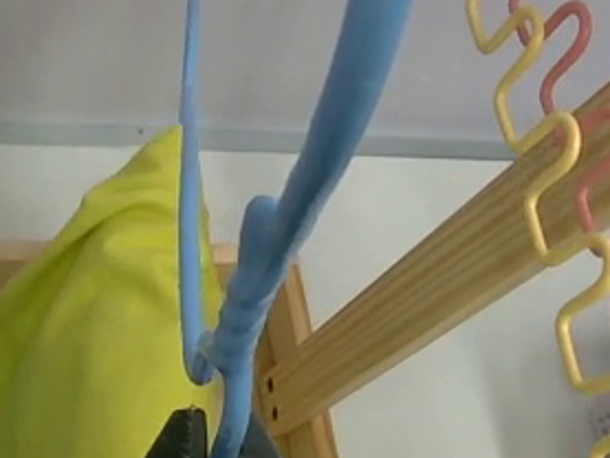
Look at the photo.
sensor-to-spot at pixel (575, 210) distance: 365 millimeters
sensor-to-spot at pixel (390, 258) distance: 788 millimeters
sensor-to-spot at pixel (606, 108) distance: 347 millimeters
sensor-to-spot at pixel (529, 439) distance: 745 millimeters
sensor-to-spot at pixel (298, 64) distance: 750 millimeters
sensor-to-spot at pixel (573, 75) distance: 869 millimeters
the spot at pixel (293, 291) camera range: 667 millimeters
